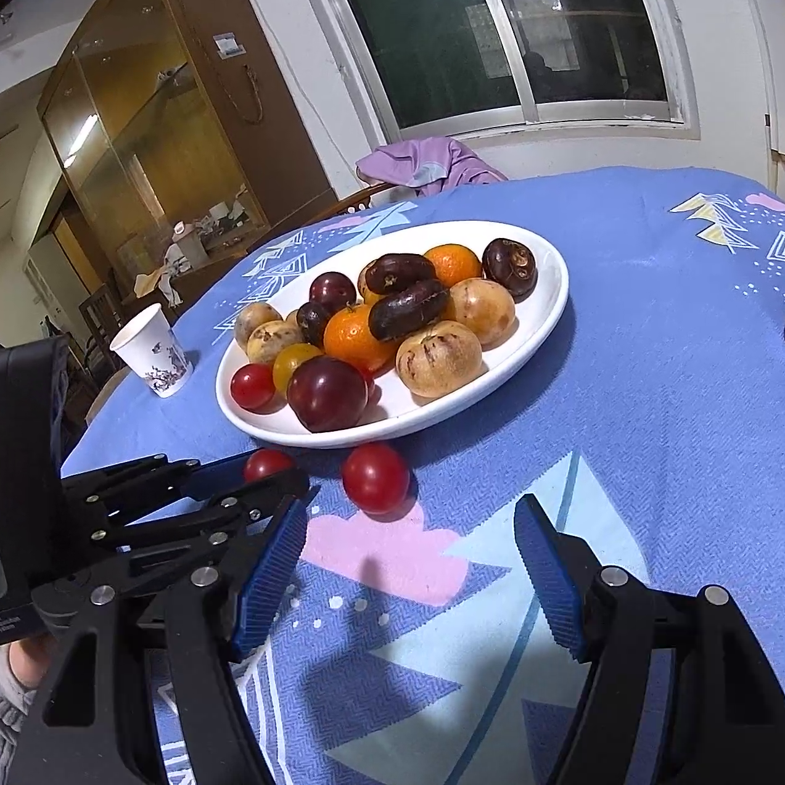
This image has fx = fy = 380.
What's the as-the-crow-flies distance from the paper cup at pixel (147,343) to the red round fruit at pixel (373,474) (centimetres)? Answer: About 29.9 centimetres.
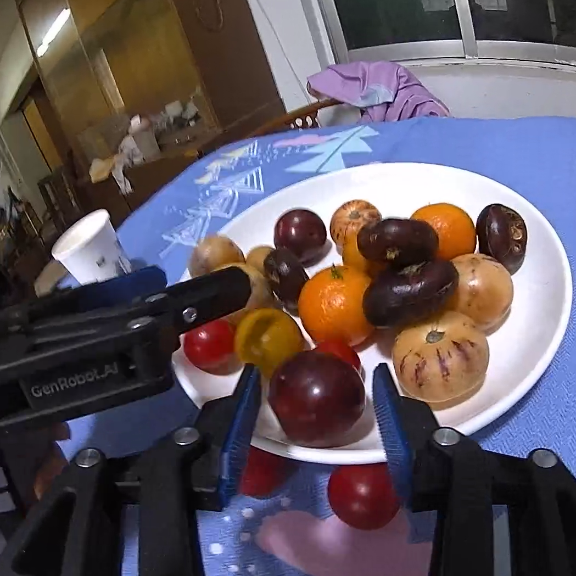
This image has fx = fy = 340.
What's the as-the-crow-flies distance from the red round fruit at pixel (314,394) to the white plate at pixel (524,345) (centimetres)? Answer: About 10.6 centimetres.
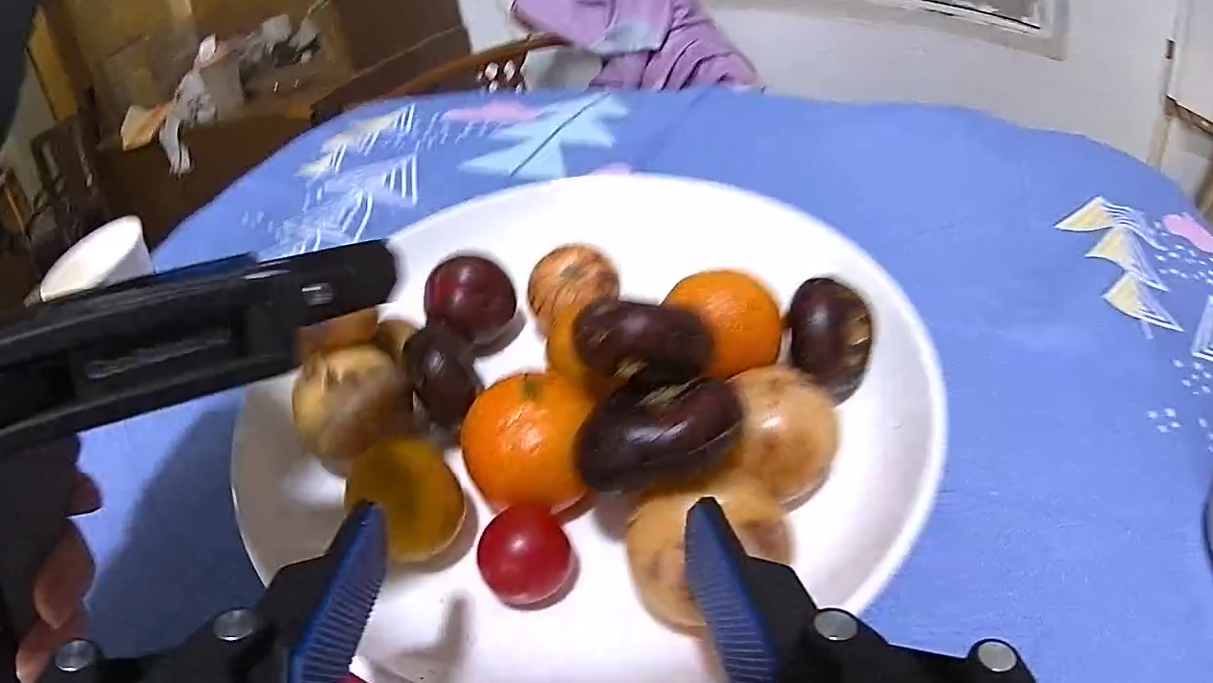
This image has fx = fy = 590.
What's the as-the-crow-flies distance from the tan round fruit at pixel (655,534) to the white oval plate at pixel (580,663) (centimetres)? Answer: About 4.2 centimetres.
